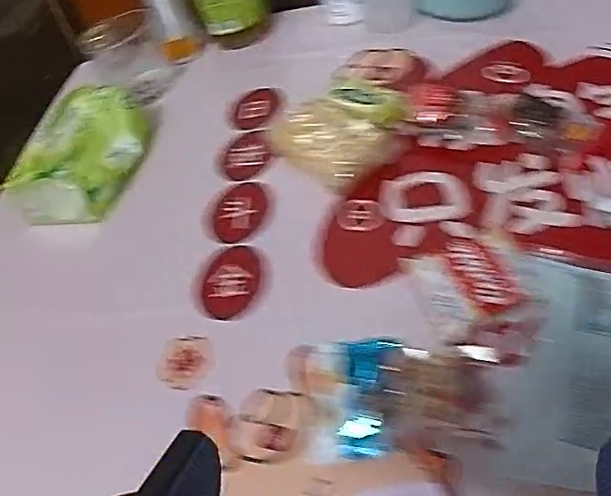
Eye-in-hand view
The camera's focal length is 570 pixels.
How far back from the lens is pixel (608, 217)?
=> 36.9 centimeters
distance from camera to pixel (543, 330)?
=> 29.7 centimeters
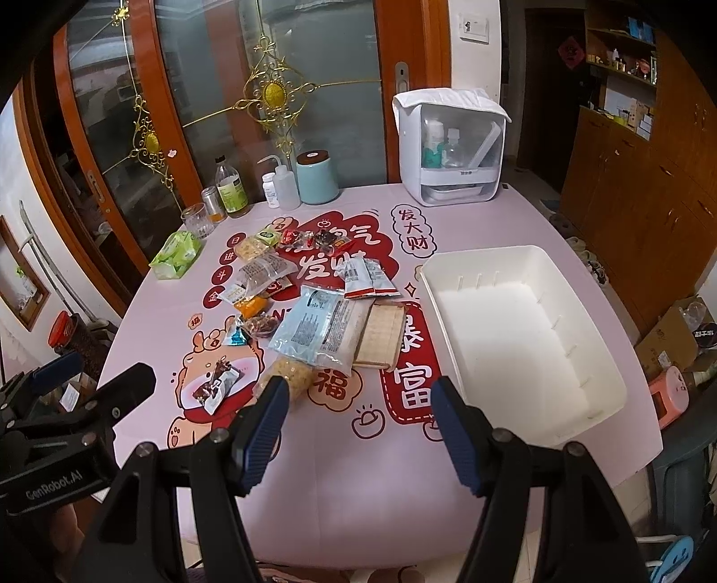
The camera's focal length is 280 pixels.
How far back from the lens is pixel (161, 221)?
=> 83.3 centimeters
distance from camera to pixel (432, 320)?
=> 38.2 centimeters
